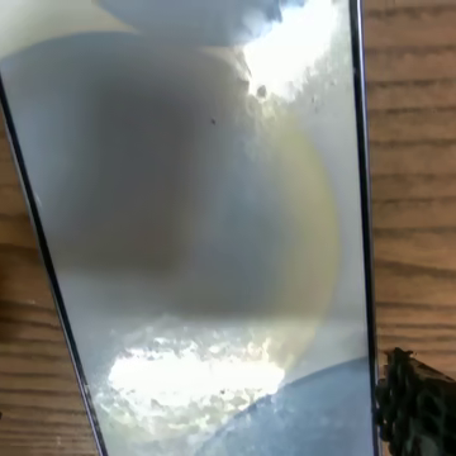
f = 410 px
TCP correction for the phone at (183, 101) (mm; count right and down as positive) = -1, -57
fingertips to the phone along approach axis (mm) = 24
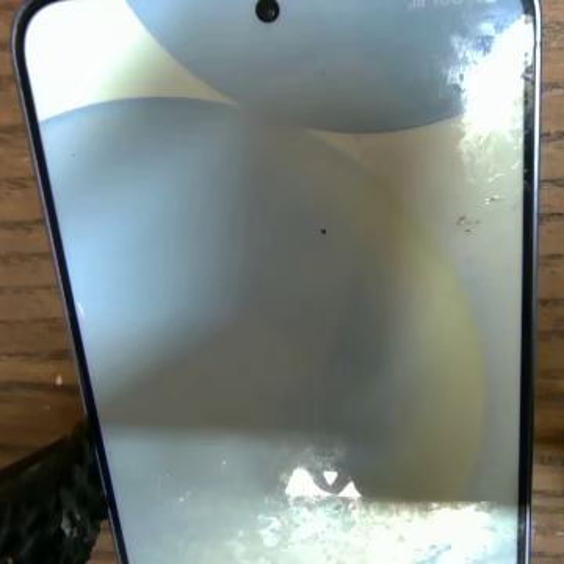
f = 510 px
TCP correction for the phone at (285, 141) (mm; positive means right and down) = -9, -57
fingertips to the phone along approach axis (mm) = 11
